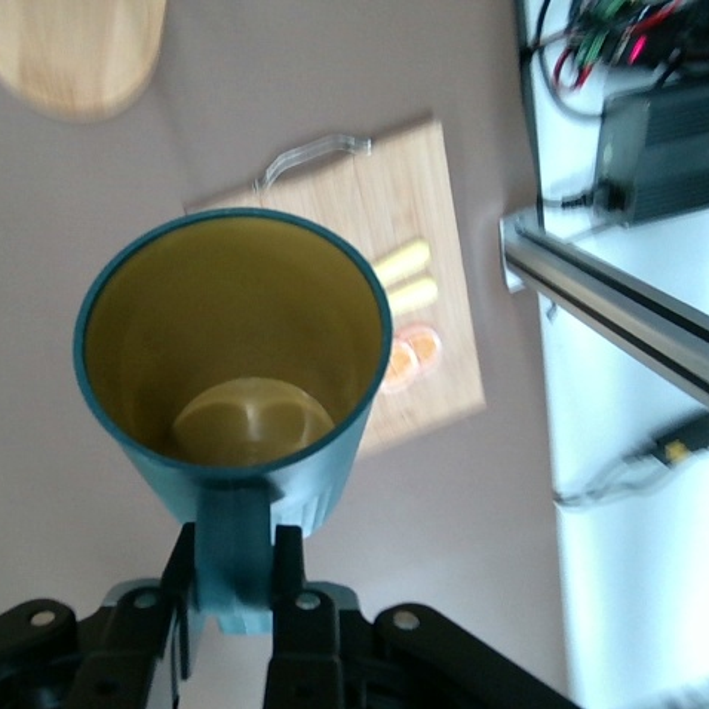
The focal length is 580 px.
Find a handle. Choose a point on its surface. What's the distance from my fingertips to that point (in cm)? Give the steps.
Where the fingertips would meet: at (240, 579), depth ≈ 16.4 cm
Handle: at (338, 141), depth ≈ 50.5 cm
Ahead = object depth - fingertip depth = 50.5 - 16.4 = 34.1 cm
Right of the fingertips ≈ 6.6 cm
Down from the fingertips ≈ -25.7 cm
Straight-line distance = √(ahead² + right² + down²) = √(34.1² + 6.6² + (-25.7)²) = 43.2 cm
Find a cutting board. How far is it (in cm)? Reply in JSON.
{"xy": [79, 58], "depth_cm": 43.1}
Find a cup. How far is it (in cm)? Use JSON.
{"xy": [233, 332], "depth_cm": 18.3}
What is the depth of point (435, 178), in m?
0.53
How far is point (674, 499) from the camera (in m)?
0.89
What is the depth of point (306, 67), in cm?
47.3
